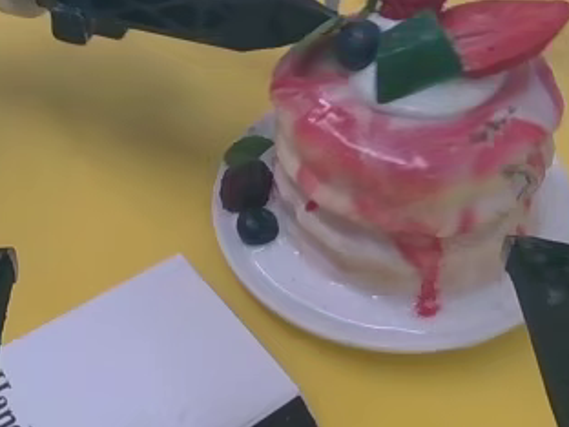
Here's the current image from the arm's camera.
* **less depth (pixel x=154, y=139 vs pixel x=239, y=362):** pixel x=239, y=362
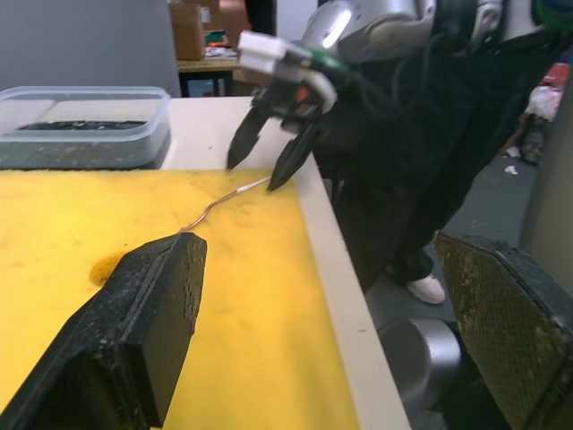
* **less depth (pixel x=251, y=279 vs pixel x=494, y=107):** pixel x=251, y=279
